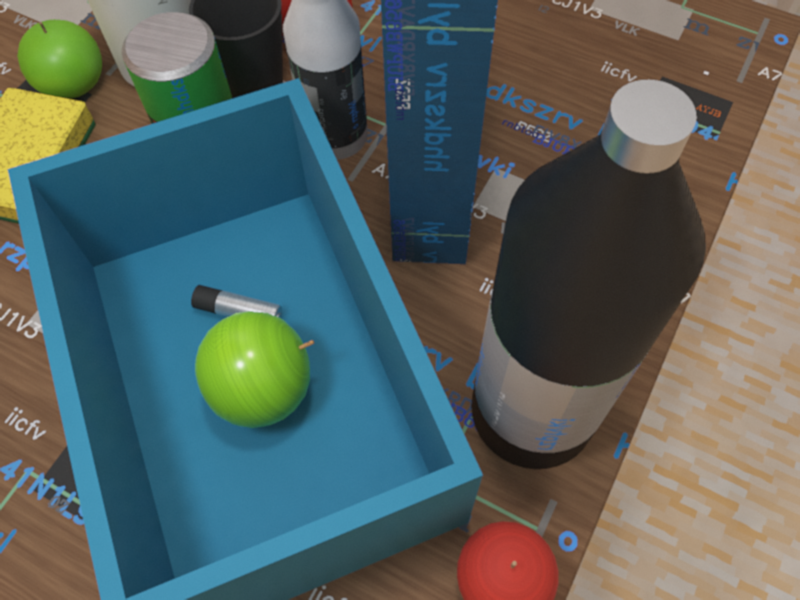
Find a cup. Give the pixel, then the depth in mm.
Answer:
(249, 52), 623 mm

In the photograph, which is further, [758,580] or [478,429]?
[758,580]

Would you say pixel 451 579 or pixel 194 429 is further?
pixel 194 429

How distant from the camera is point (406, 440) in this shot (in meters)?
0.54

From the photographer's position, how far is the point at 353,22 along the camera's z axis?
1.821 ft

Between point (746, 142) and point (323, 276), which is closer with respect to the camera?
point (323, 276)

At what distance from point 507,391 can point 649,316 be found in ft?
0.42

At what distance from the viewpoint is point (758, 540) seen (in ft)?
3.82

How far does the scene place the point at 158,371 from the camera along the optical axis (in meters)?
0.57

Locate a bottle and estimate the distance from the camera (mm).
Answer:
[587, 279], 319 mm

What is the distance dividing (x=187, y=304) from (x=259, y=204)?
0.10m

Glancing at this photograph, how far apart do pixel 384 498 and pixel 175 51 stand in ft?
1.14

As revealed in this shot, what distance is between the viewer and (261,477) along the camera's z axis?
0.53m

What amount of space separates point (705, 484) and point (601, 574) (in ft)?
0.72

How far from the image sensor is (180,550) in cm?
50.9

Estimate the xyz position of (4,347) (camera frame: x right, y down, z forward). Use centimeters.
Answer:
(-29.4, 3.5, 58.2)

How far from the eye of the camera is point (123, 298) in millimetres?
596

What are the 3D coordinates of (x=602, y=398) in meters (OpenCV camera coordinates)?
(0.109, 0.053, 0.420)

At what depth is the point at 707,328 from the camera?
4.352ft
